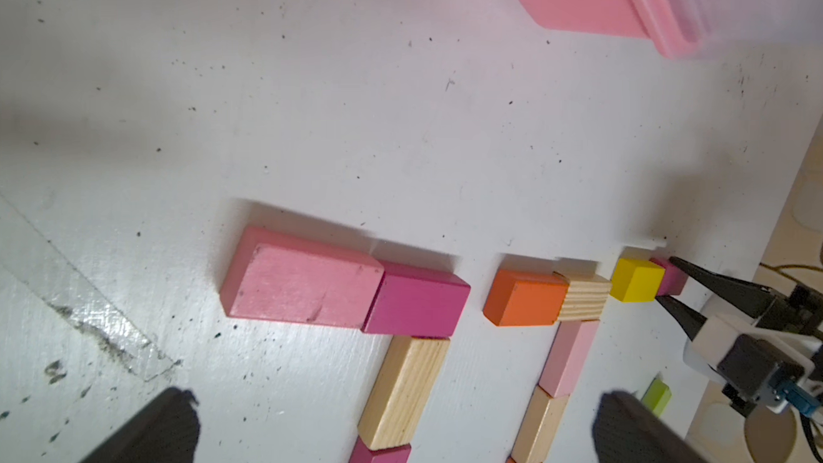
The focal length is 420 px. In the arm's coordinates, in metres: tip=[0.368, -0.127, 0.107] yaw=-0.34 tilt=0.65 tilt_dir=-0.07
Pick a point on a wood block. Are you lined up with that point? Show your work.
Wood block: pixel (415, 358)
Spot straight below the gripper: (277, 268)
Offset right in the picture ~ 0.066 m
Offset up in the picture ~ -0.071 m
Picture right, in the arm's axes = (cos(yaw), sin(yaw)) = (cos(-0.34), sin(-0.34)) = (0.943, -0.333)
Picture up, in the arm's axes = (-sin(yaw), cos(yaw)) = (0.333, 0.943)
Move = offset right * picture right + offset up * picture up = 0.066 * (0.943, -0.333) + (-0.071) * (0.333, 0.943) = (0.039, -0.089) m
Target = tip + move = (0.368, -0.127) + (0.039, -0.089) = (0.407, -0.216) m
Length of the move = sqrt(0.039**2 + (-0.089)**2) = 0.097 m
Lined up (within 0.02 m)? 0.097 >= 0.02, so no
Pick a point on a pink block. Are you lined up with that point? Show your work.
Pink block: pixel (294, 280)
Spot straight below the gripper: (277, 268)
Offset right in the picture ~ 0.005 m
Offset up in the picture ~ -0.007 m
Picture right, in the arm's axes = (cos(yaw), sin(yaw)) = (cos(-0.34), sin(-0.34)) = (0.943, -0.333)
Picture up, in the arm's axes = (-sin(yaw), cos(yaw)) = (0.333, 0.943)
Move = offset right * picture right + offset up * picture up = 0.005 * (0.943, -0.333) + (-0.007) * (0.333, 0.943) = (0.002, -0.008) m
Target = tip + move = (0.368, -0.127) + (0.002, -0.008) = (0.370, -0.135) m
Length of the move = sqrt(0.002**2 + (-0.008)**2) = 0.008 m
Lined up (within 0.02 m)? 0.008 < 0.02, so yes
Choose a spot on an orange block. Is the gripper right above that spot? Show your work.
Orange block: pixel (527, 298)
Spot straight below the gripper: (277, 268)
Offset right in the picture ~ 0.149 m
Offset up in the picture ~ -0.068 m
Picture right, in the arm's axes = (cos(yaw), sin(yaw)) = (cos(-0.34), sin(-0.34)) = (0.943, -0.333)
Picture up, in the arm's axes = (-sin(yaw), cos(yaw)) = (0.333, 0.943)
Move = offset right * picture right + offset up * picture up = 0.149 * (0.943, -0.333) + (-0.068) * (0.333, 0.943) = (0.118, -0.114) m
Target = tip + move = (0.368, -0.127) + (0.118, -0.114) = (0.486, -0.241) m
Length of the move = sqrt(0.118**2 + (-0.114)**2) = 0.164 m
Lined up (within 0.02 m)? 0.164 >= 0.02, so no
